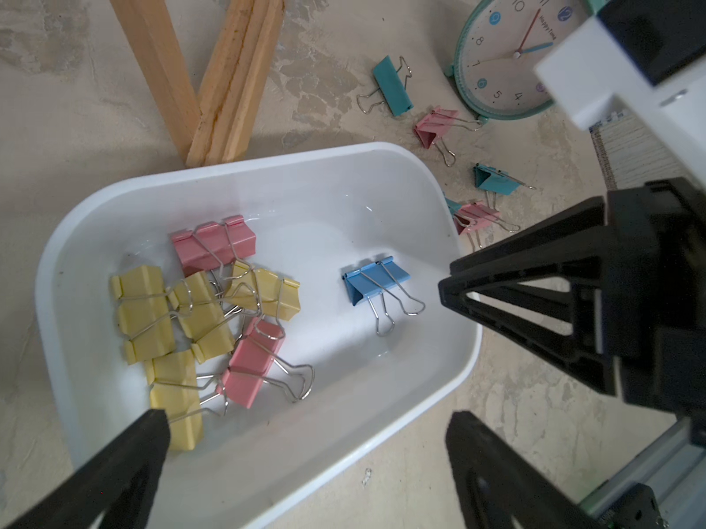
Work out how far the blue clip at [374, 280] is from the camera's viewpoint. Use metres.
The depth is 0.250 metres.

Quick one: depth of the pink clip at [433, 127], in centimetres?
About 33.0 centimetres from the camera.

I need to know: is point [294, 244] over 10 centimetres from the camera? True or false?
True.

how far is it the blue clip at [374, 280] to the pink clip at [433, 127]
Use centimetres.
Roughly 18.3 centimetres.

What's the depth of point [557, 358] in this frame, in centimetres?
Roughly 15.5 centimetres from the viewpoint.

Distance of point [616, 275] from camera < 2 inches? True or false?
False.

